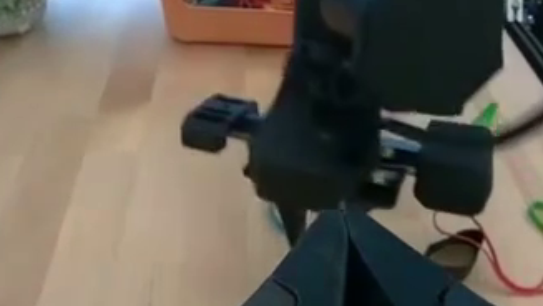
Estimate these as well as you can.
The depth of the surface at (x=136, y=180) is 44.7cm.
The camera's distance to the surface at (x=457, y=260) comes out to 38.8cm.
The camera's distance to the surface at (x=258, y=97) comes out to 54.0cm.
